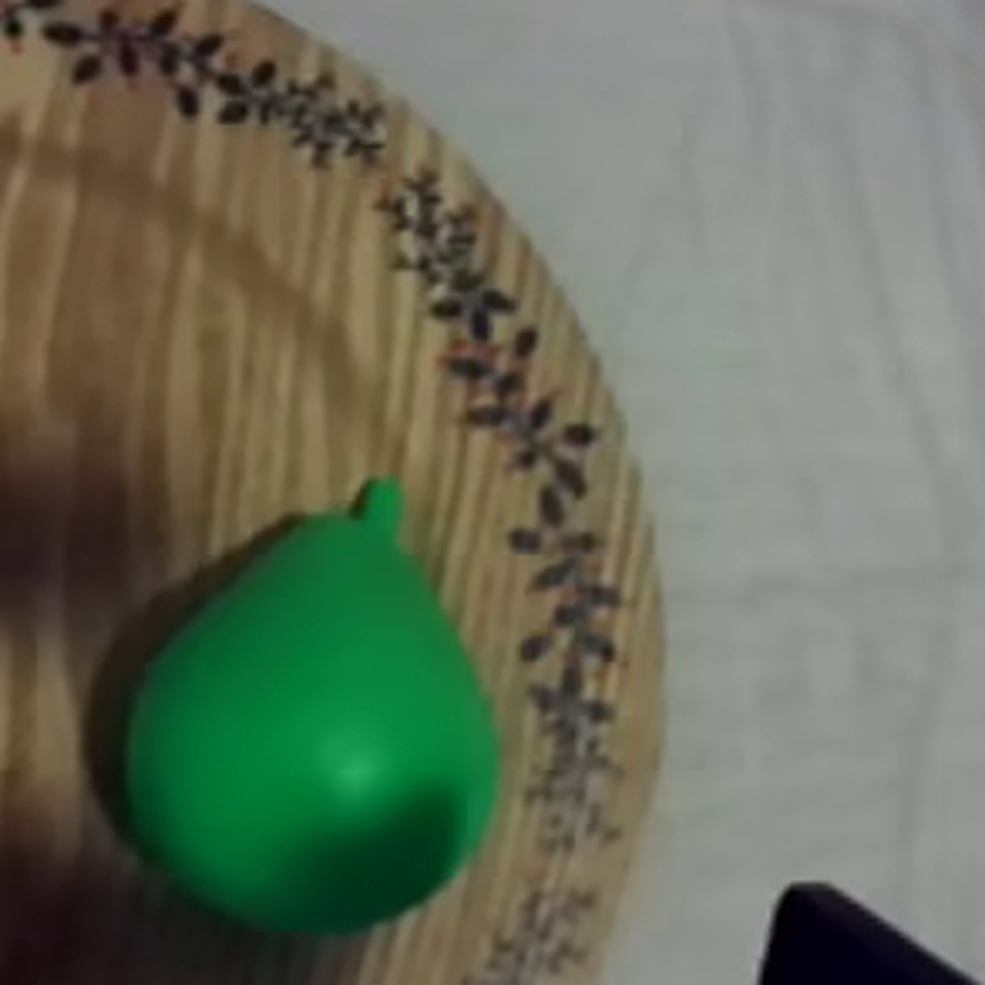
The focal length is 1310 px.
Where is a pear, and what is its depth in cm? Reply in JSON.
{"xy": [310, 731], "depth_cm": 23.8}
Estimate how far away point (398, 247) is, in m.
0.31
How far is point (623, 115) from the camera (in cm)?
32.8
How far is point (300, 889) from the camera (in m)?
0.24
